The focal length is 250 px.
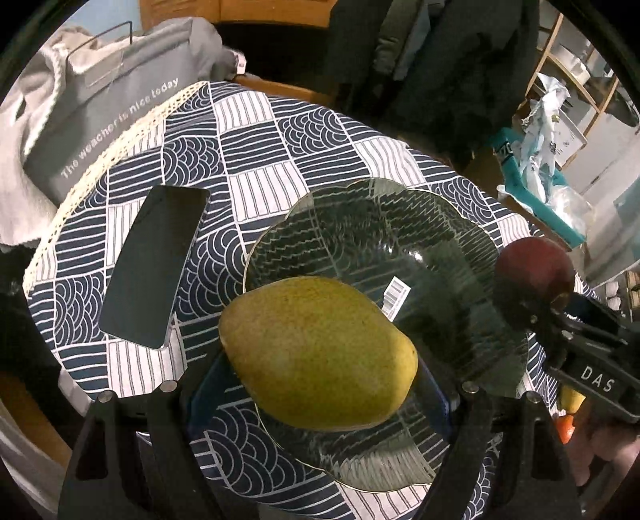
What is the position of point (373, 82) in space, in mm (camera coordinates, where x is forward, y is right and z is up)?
(420, 124, 417)

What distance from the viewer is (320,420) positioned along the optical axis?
0.250 feet

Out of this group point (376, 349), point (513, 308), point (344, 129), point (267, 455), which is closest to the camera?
point (376, 349)

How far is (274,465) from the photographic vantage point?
129 millimetres

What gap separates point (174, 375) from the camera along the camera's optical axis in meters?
0.148

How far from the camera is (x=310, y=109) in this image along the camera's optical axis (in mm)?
269

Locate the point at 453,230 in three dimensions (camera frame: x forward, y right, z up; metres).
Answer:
(0.221, 0.138, 0.040)

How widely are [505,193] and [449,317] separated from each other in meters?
0.396

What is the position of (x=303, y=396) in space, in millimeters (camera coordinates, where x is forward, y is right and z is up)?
(74, -5, -42)

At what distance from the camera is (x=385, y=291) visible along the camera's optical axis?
21.4 cm

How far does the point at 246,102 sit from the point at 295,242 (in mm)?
223

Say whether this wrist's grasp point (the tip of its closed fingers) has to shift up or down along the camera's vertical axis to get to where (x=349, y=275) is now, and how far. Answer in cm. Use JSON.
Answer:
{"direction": "up", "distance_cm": 3.0}

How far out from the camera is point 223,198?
0.224 meters

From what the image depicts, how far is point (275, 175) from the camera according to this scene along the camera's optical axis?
24.3cm

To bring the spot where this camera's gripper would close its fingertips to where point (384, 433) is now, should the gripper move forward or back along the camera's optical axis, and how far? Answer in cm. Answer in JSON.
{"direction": "forward", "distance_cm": 3.0}

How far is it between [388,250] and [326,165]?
0.369 ft

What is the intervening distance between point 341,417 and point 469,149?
29.45 inches

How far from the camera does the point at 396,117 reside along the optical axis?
1.432 feet

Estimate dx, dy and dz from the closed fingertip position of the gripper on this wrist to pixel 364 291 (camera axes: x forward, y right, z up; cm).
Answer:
(8.0, 4.0, 1.6)

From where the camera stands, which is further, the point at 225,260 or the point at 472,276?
the point at 472,276

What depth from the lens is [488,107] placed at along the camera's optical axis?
0.376 m

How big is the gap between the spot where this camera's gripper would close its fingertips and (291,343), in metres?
0.054

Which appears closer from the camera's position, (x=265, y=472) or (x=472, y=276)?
(x=265, y=472)

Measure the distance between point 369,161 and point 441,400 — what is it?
0.249 meters

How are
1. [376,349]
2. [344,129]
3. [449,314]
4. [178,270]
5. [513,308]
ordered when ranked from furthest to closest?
[344,129] > [449,314] > [178,270] > [513,308] > [376,349]

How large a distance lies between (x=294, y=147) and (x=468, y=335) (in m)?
0.276

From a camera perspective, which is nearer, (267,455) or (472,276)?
(267,455)
